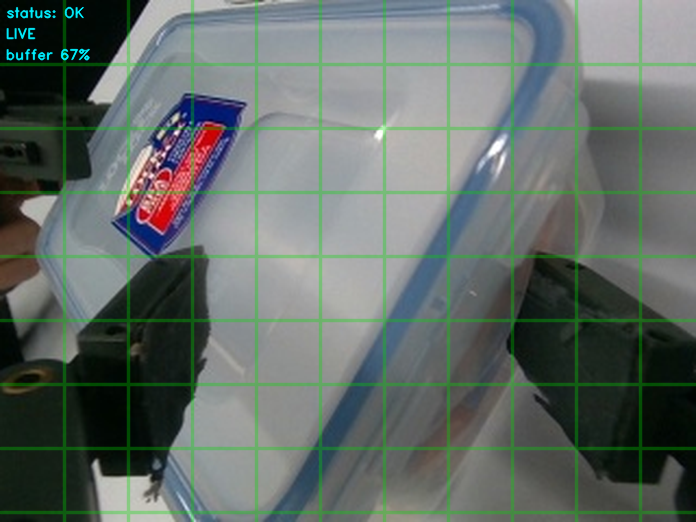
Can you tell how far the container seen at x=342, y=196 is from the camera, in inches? About 4.2 in.
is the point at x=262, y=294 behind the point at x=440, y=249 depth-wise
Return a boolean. True
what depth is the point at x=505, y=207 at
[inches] About 3.5 in.
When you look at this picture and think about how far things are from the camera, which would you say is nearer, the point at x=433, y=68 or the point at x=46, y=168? The point at x=433, y=68.
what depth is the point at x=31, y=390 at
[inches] About 2.4 in.
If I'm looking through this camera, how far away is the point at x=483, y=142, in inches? About 3.5 in.
